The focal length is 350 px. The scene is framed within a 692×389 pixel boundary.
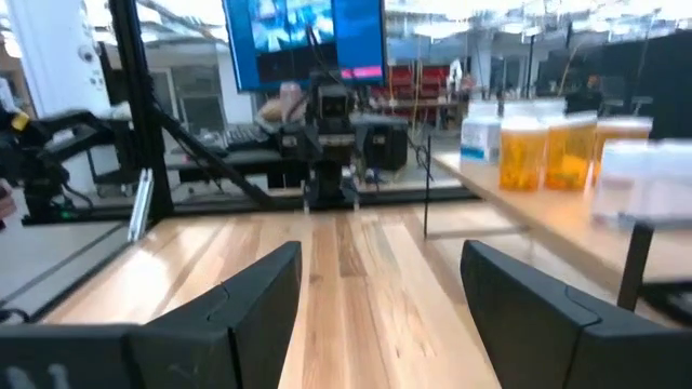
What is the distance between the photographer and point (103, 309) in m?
0.44

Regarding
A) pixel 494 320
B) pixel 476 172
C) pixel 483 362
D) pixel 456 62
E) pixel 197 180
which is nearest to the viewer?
pixel 494 320

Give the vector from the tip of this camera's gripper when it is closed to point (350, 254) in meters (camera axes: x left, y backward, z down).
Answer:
(0.013, -0.454, 0.072)

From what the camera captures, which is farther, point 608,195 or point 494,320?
point 608,195

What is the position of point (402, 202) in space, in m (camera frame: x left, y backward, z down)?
(-0.114, -0.799, 0.011)

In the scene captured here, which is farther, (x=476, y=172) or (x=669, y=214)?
(x=476, y=172)

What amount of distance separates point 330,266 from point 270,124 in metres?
0.87

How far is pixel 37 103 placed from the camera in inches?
123.88

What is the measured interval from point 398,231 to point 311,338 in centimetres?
30.8

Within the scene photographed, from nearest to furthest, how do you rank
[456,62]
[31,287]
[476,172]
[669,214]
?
[669,214] < [476,172] < [31,287] < [456,62]

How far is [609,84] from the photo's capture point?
384.7cm

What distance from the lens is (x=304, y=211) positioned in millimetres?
776

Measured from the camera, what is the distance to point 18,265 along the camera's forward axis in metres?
0.57

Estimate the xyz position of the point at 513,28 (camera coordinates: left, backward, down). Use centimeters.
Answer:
(-180.8, -392.5, -190.5)

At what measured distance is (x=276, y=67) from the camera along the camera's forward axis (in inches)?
51.22

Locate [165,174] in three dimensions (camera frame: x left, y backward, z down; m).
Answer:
(0.419, -0.786, -0.052)

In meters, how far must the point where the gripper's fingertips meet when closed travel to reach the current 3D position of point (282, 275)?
0.04

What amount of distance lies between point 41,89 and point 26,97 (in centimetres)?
16.4

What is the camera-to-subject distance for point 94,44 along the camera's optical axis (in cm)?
344.9

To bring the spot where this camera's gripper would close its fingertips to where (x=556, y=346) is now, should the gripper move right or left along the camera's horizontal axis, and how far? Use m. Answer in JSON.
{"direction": "right", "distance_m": 0.027}

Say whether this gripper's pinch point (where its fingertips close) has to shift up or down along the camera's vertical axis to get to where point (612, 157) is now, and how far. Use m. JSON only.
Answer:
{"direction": "up", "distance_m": 0.048}

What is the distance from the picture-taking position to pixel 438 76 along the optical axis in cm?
414.8

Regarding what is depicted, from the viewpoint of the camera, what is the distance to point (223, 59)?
3680mm

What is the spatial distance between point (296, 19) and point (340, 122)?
772 millimetres

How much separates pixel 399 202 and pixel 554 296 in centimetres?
73.1

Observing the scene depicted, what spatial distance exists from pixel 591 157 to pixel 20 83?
4.39m

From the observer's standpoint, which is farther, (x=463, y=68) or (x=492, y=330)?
(x=463, y=68)
